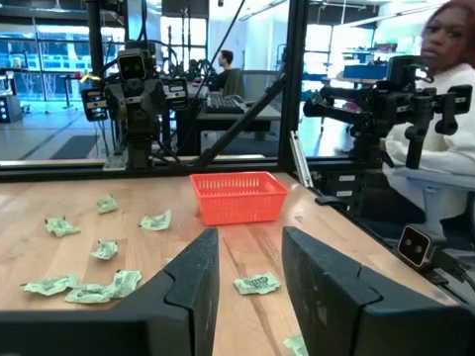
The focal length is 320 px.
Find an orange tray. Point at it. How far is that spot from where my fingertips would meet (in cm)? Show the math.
Where the fingertips would meet: pixel (248, 237), depth ~ 11.0 cm
Orange tray: pixel (238, 198), depth ~ 51.4 cm
Forward = object depth - fingertip depth = 51.4 - 11.0 = 40.4 cm
Right of the fingertips ~ 2.3 cm
Down from the fingertips ~ 0.8 cm
Straight-line distance = sqrt(forward**2 + right**2 + down**2) = sqrt(40.4**2 + 2.3**2 + 0.8**2) = 40.5 cm
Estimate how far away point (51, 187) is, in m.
0.669
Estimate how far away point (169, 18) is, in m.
4.192
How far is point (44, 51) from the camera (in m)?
4.565
